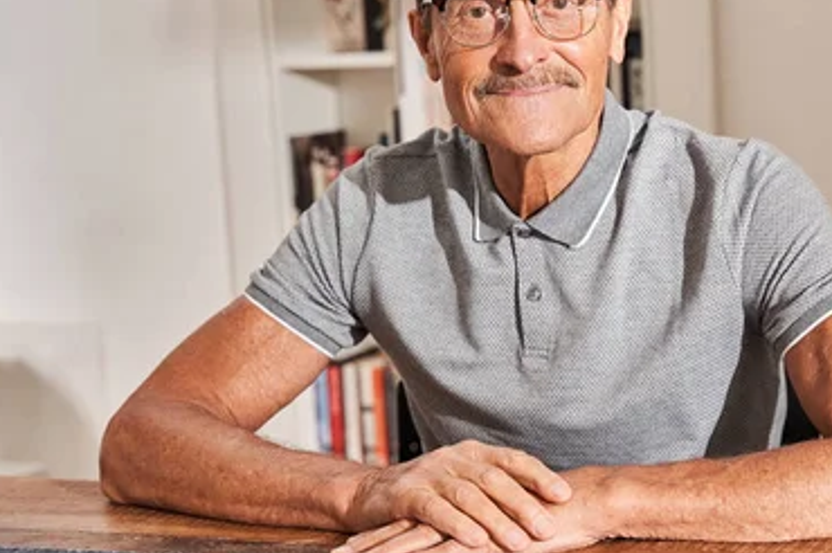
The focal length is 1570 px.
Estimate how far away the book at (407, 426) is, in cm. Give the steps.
Endpoints: (400, 381), (403, 462)
Real span ≈ 9.9 cm
Span in the image = √((403 - 400)² + (462 - 381)²) = 81 px
Distance from the camera = focal length × real span / span in the image = 1570 × 9.9 / 81 = 191.9 cm
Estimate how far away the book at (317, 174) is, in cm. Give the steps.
Endpoints: (300, 135), (300, 215)
Real span ≈ 18.3 cm
Span in the image = 215 - 135 = 80 px
Distance from the camera = focal length × real span / span in the image = 1570 × 18.3 / 80 = 359.1 cm
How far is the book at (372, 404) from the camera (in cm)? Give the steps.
Endpoints: (372, 357), (380, 464)
Real span ≈ 24.0 cm
Span in the image = √((380 - 372)² + (464 - 357)²) = 107 px
Distance from the camera = focal length × real span / span in the image = 1570 × 24.0 / 107 = 352.1 cm
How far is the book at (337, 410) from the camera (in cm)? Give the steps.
Endpoints: (334, 364), (338, 456)
Real span ≈ 20.8 cm
Span in the image = √((338 - 334)² + (456 - 364)²) = 92 px
Distance from the camera = focal length × real span / span in the image = 1570 × 20.8 / 92 = 355.0 cm
